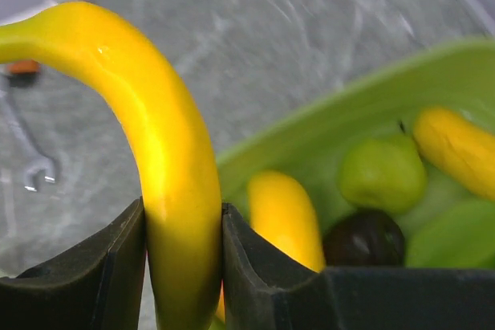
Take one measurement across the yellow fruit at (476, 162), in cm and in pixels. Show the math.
Real size ~ 4.9 cm
Edges: (464, 185), (492, 134)
Size in pixels = sqrt((492 - 464)**2 + (185 - 134)**2) = 58 px
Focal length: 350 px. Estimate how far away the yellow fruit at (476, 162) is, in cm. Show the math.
Distance = focal length * real size / size in pixels = 350 * 4.9 / 58 = 29.6 cm
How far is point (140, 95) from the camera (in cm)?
12.5
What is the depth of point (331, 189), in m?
0.355
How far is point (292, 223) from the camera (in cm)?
30.5
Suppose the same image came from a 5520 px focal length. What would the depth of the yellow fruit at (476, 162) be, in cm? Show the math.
Distance = focal length * real size / size in pixels = 5520 * 4.9 / 58 = 466.3 cm
